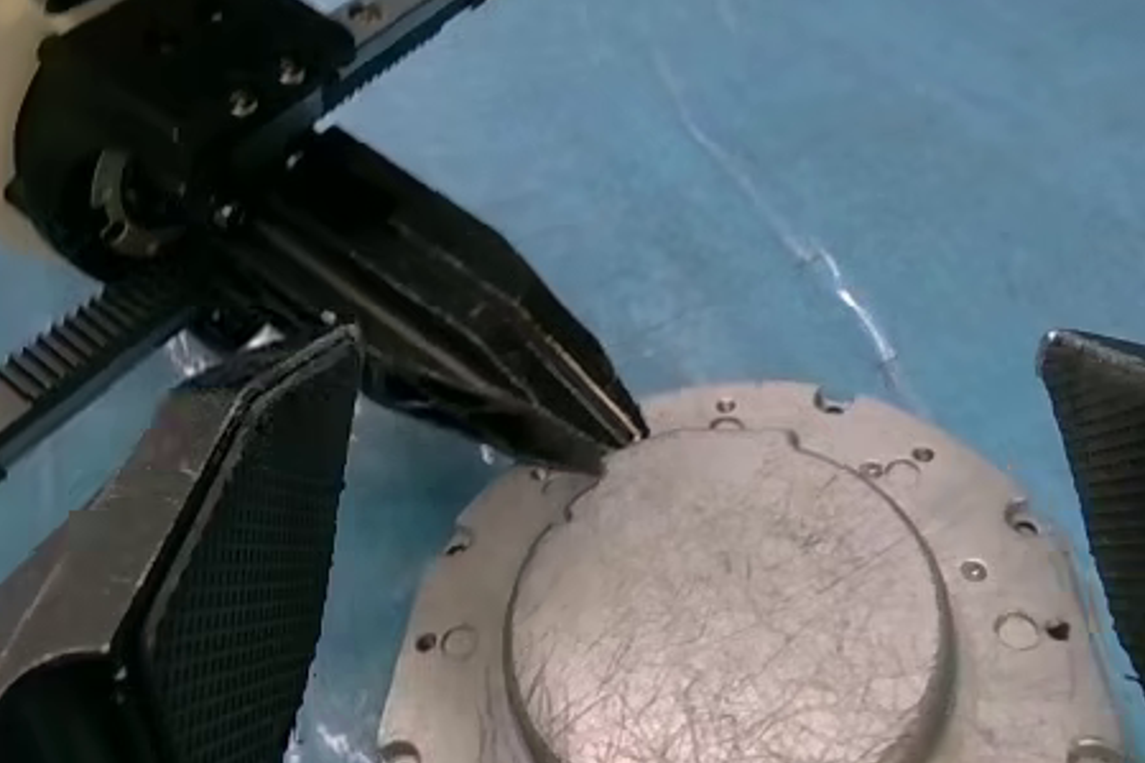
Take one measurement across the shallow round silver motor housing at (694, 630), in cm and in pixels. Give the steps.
Actual size ≈ 8.7 cm
Endpoints: (411, 630), (1085, 630)
Size in pixels = 1085 - 411 = 674 px
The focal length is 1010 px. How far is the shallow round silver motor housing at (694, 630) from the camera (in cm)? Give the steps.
Depth = focal length * actual size / size in pixels = 1010 * 8.7 / 674 = 13.0 cm
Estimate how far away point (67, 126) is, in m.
0.144
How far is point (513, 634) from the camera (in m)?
0.132
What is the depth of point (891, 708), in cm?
11.5
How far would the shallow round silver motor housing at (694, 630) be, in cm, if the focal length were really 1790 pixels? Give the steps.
Depth = focal length * actual size / size in pixels = 1790 * 8.7 / 674 = 23.1 cm
